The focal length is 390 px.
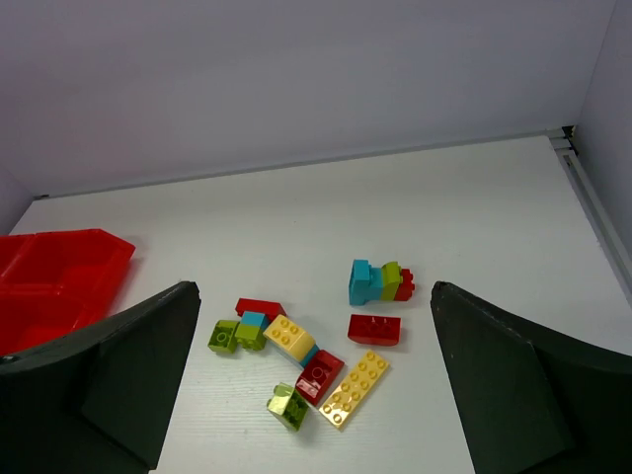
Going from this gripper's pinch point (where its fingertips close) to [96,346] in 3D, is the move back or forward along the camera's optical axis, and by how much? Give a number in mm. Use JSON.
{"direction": "back", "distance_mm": 64}

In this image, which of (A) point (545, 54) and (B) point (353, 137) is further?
(B) point (353, 137)

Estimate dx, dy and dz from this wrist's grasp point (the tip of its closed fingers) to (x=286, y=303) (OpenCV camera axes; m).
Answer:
(-0.037, 0.077, 0.410)

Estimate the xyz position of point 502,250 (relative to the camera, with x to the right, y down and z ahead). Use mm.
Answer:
(260, 20, 532)

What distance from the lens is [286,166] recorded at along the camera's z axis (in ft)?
2.623

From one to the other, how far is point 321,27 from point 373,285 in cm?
40.1

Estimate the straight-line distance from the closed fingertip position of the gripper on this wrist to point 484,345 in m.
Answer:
0.066

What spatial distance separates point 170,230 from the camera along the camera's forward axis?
28.38 inches

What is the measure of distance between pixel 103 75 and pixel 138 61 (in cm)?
8.1

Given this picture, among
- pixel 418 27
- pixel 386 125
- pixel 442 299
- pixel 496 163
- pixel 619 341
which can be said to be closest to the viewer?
pixel 442 299

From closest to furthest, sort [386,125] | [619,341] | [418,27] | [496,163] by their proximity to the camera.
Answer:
[619,341] < [418,27] < [496,163] < [386,125]

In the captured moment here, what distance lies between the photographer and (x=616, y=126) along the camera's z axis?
54.3 centimetres

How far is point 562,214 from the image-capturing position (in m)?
0.547

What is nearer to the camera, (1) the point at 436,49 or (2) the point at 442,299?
(2) the point at 442,299

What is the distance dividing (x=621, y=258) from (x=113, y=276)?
29.15 inches

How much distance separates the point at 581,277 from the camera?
0.480 m

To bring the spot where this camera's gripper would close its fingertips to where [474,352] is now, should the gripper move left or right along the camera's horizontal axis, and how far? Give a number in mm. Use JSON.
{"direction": "right", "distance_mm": 45}

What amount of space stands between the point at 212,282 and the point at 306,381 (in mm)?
240

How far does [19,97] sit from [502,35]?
86.4 cm

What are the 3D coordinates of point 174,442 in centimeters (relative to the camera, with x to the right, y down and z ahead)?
(-16.8, 25.2, 46.8)

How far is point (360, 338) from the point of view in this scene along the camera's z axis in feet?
1.561

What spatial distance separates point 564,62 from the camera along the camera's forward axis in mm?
602

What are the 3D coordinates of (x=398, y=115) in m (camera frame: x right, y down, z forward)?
(0.155, -0.218, 0.701)

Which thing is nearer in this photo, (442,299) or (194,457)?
(442,299)

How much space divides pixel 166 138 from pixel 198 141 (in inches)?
2.65

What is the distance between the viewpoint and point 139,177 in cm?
88.4

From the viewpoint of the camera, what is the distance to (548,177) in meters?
0.596
